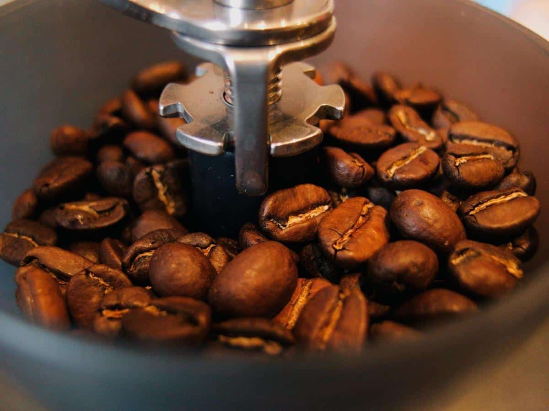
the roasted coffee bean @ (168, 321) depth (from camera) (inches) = 3.4
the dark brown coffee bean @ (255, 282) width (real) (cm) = 0.9
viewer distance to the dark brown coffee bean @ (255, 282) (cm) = 9.3
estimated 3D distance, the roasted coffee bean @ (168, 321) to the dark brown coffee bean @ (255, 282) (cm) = 1.2
